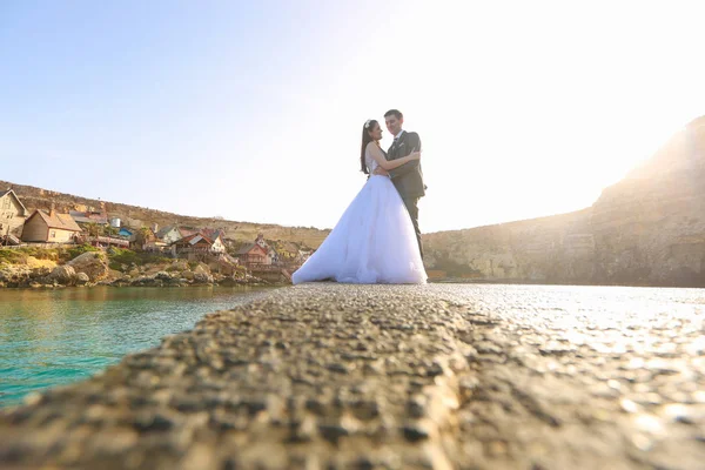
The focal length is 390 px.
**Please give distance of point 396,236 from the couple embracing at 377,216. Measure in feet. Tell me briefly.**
Roughly 0.9 feet.

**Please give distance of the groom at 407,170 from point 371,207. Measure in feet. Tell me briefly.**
Roughly 2.0 feet.

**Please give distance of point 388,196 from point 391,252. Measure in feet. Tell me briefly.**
Roughly 2.0 feet.

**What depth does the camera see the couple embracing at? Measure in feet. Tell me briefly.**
Looks like 12.3 feet.

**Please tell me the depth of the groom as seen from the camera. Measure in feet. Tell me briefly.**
Maybe 13.4 feet.

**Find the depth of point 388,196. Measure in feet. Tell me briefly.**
About 12.6 feet from the camera.

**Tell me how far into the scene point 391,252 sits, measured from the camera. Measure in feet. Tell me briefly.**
About 11.7 feet.

